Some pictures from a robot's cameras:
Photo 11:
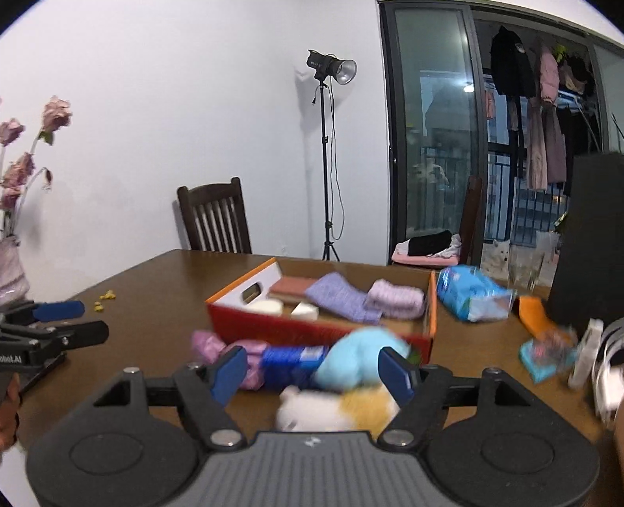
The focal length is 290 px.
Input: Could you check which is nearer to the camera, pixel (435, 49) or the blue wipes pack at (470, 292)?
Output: The blue wipes pack at (470, 292)
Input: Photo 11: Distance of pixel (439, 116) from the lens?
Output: About 1.74 metres
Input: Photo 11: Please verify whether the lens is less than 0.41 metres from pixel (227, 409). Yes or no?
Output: Yes
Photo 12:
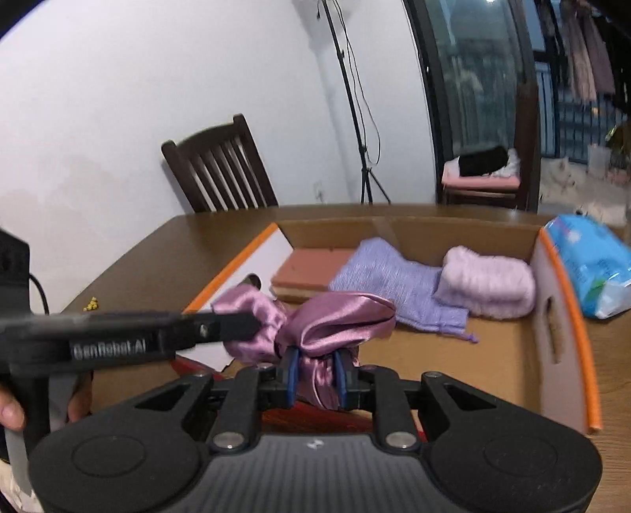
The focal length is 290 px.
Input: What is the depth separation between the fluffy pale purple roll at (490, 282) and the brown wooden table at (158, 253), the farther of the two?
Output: About 0.38 metres
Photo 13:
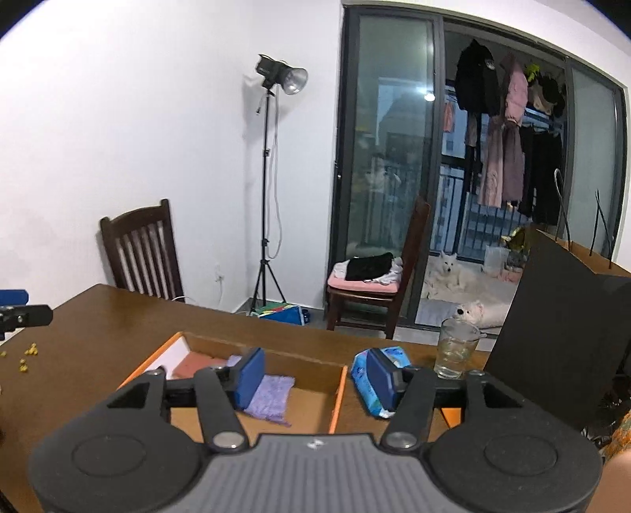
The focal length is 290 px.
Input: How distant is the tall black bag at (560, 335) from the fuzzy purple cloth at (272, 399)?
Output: About 0.44 metres
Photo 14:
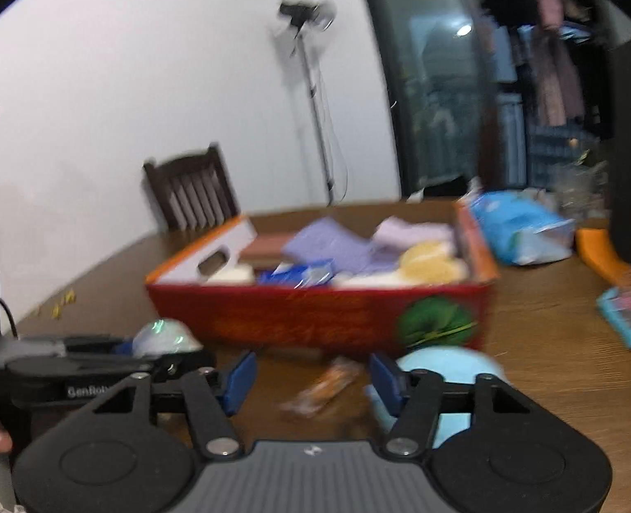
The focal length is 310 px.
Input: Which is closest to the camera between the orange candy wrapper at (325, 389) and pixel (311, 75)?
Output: The orange candy wrapper at (325, 389)
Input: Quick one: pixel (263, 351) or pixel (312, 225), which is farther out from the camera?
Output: Pixel (312, 225)
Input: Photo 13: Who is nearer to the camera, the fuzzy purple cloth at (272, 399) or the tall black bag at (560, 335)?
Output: The tall black bag
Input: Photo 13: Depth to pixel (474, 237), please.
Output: About 3.16 metres
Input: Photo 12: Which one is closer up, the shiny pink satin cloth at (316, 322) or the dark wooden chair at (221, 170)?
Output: The shiny pink satin cloth
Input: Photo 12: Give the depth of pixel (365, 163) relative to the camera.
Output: About 1.58 metres
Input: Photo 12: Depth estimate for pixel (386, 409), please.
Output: About 0.07 metres
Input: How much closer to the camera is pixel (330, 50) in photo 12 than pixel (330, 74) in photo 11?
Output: 0.26 metres
